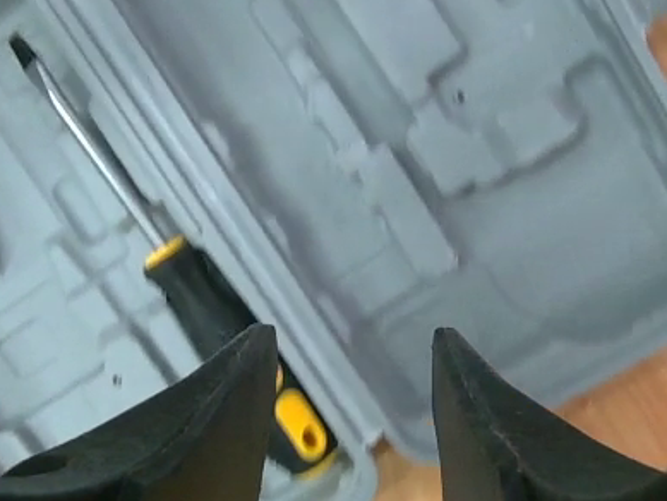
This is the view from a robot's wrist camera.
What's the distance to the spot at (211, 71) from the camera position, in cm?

20.9

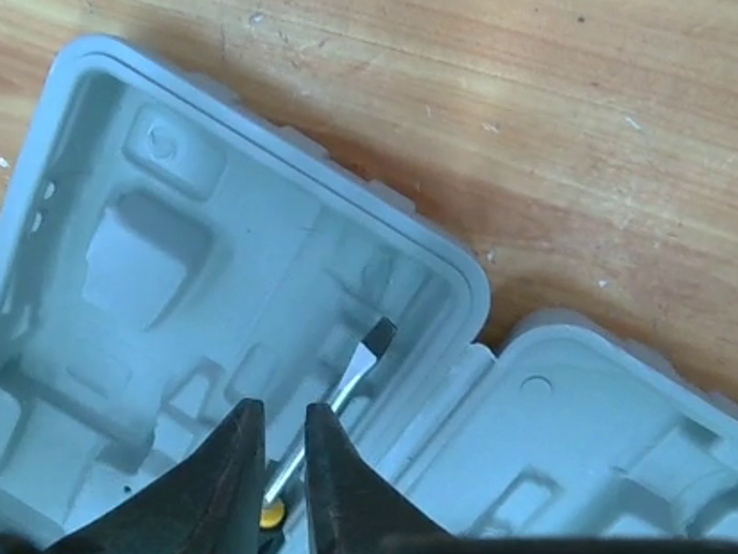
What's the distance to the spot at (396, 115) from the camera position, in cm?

17.9

